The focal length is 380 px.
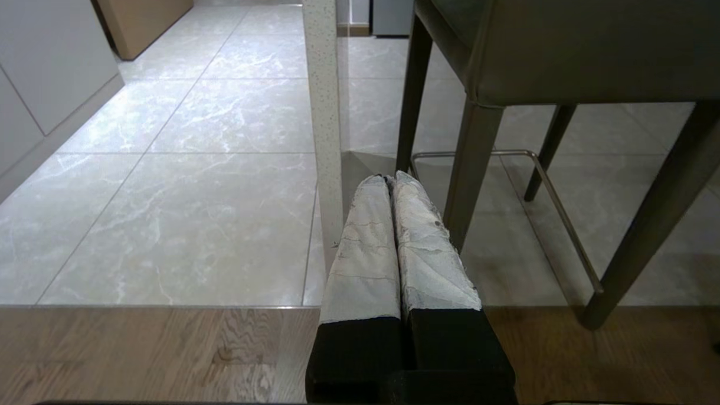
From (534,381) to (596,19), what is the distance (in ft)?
2.107

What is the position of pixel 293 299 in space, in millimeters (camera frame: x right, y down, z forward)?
(-150, 219, 858)

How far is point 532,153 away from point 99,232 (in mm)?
1184

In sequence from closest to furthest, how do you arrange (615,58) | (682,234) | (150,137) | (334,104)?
1. (615,58)
2. (334,104)
3. (682,234)
4. (150,137)

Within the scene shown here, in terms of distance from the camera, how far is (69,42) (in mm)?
1339

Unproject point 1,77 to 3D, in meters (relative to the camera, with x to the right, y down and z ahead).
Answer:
(-1.039, -0.363, 1.081)

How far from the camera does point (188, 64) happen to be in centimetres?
183.0

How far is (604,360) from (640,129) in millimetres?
1043

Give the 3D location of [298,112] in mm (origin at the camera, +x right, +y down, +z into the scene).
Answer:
(-241, -353, 1495)

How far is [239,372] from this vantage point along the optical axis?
0.736 metres

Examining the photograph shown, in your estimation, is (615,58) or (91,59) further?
(91,59)

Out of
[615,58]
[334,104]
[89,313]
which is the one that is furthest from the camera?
[89,313]

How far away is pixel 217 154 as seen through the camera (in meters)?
1.274

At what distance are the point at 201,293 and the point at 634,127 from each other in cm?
158.0

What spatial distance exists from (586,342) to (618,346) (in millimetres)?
64

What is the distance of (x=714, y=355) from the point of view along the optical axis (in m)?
0.776

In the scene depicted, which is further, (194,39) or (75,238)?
(194,39)

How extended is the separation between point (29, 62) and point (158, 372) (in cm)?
110.2

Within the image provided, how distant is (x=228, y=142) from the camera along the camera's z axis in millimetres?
1331

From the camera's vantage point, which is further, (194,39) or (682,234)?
(194,39)

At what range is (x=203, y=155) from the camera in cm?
127.2

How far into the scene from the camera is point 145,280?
0.887 metres

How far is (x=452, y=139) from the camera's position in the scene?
4.551 ft
